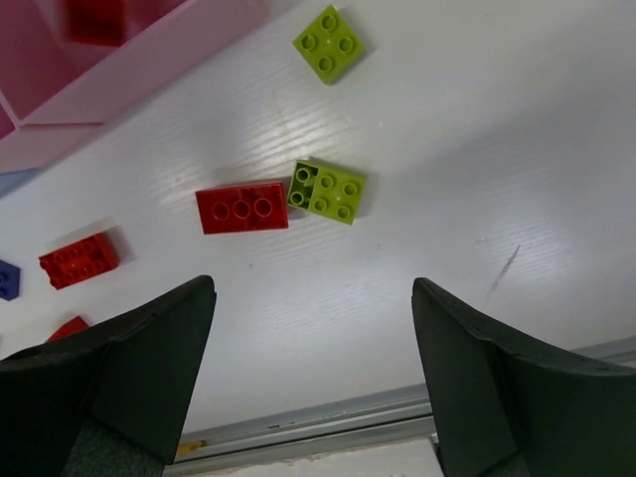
When the wider pink bin at pixel [111, 81] is moved to the red lego at pixel [237, 208], does it go right or left in the photo?

right

Compared with 7.7 cm, is the red lego at pixel [237, 208] narrower?

Yes.

